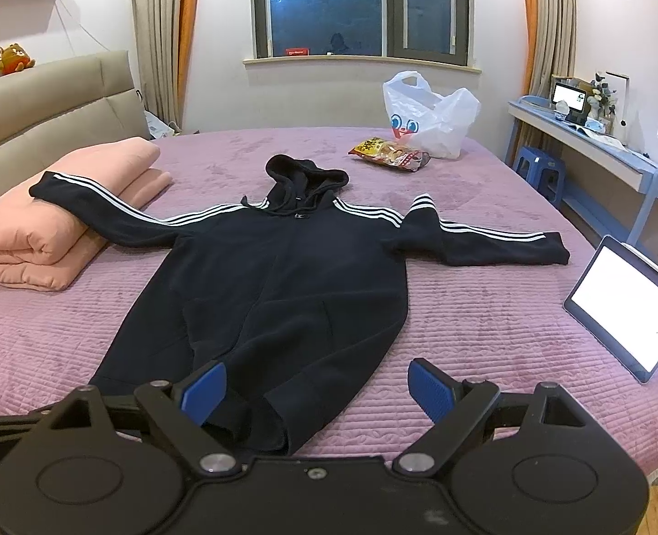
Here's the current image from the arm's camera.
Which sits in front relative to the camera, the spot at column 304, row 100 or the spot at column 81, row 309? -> The spot at column 81, row 309
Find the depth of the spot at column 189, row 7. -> 1780 mm
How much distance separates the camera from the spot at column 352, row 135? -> 1487 mm
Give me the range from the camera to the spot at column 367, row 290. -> 564 mm
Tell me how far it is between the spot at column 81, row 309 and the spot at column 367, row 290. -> 563 mm
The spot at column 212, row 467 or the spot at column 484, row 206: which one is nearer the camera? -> The spot at column 212, row 467
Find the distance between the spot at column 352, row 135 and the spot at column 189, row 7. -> 1736 mm
